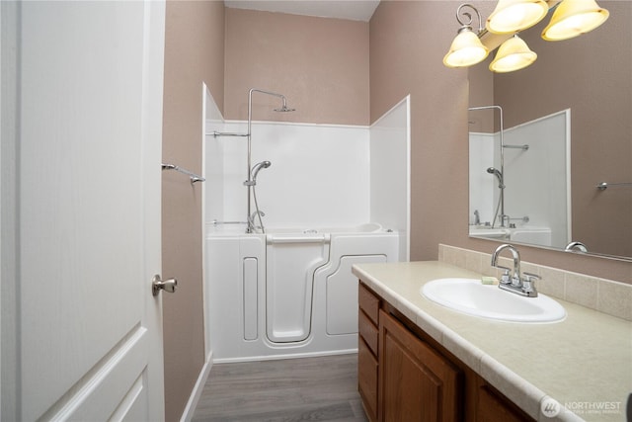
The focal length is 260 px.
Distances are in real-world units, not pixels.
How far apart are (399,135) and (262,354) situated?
6.64 ft

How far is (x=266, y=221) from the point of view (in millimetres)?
2693

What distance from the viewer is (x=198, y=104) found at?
1704 mm

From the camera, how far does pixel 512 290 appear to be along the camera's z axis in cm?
98

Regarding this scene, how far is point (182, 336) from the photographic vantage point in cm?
138

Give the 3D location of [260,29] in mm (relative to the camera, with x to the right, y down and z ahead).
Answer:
(-549, -1787, 2604)

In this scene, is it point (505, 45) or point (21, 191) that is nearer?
point (21, 191)

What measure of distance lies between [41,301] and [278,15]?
3.06m

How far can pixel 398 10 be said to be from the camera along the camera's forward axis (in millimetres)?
2121

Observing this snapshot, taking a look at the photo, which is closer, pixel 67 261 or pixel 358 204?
pixel 67 261

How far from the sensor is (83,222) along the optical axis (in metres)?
0.46

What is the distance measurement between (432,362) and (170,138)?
137cm

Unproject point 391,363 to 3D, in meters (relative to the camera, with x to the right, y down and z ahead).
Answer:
(0.30, 0.61, 1.06)

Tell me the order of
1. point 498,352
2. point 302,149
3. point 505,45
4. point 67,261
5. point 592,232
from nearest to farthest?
1. point 67,261
2. point 498,352
3. point 592,232
4. point 505,45
5. point 302,149

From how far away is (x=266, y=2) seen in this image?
98.0 inches

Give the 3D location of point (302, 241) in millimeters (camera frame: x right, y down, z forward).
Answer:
(-106, 244, 2109)

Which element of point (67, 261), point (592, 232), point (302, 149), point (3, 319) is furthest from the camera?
point (302, 149)

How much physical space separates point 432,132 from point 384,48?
1.22m

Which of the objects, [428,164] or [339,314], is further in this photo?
[339,314]

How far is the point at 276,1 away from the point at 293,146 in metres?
1.33

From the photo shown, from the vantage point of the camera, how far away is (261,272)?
6.73ft

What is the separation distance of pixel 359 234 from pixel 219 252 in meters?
1.10

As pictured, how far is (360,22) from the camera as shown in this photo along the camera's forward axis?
2.78 metres
